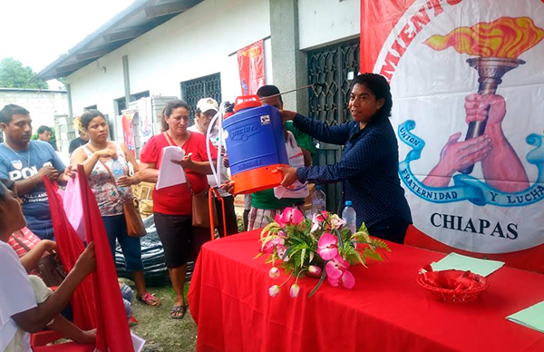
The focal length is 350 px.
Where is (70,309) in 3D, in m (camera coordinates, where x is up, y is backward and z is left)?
(-0.71, -1.86, 1.08)

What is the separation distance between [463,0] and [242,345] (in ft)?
8.51

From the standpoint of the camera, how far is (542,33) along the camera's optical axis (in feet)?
6.93

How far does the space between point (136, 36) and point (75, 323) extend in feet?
24.0

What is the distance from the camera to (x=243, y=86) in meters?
4.99

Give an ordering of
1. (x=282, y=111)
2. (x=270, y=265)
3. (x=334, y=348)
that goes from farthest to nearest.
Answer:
(x=282, y=111), (x=270, y=265), (x=334, y=348)

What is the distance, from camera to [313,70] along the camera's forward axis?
4.11 metres

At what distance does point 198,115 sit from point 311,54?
1.59 metres

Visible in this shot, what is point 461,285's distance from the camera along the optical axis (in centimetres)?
113

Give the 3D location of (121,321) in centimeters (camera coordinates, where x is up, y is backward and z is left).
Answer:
(-53, -126, 55)

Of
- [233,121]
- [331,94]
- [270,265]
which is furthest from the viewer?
[331,94]

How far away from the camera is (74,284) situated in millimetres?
1320

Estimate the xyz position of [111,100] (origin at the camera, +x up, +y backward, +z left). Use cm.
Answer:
(204, -941, 434)

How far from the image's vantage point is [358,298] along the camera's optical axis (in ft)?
3.90

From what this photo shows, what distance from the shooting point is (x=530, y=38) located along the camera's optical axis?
2.16 m

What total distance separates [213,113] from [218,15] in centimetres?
270

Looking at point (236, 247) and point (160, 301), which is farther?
point (160, 301)

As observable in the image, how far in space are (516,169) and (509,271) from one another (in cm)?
123

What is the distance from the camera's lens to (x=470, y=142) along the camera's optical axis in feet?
8.18

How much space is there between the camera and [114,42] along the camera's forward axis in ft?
26.7

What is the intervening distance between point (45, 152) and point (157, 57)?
5.03 m

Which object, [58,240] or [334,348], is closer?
[334,348]

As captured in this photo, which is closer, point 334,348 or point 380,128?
point 334,348
